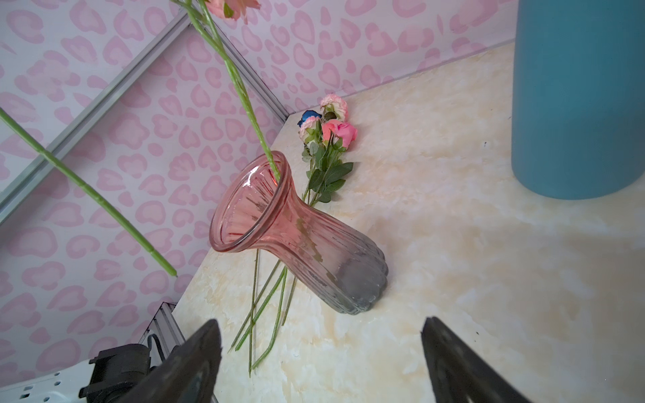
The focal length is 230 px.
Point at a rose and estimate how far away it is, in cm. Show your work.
Pixel: (332, 104)
Endpoints: (322, 99), (348, 112)
Size in the image = sqrt((348 - 322)**2 + (112 - 99)**2) = 29 px
Physical size ~ 6.9 cm
Distance from the camera = focal length * physical size / size in the image = 230 * 6.9 / 29 = 54.7 cm
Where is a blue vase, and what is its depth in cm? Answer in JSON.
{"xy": [578, 74], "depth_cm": 15.3}
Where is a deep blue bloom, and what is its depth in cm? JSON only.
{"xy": [307, 114], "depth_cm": 59.9}
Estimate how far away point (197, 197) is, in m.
0.733
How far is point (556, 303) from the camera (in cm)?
20.5
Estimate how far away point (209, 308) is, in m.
0.530
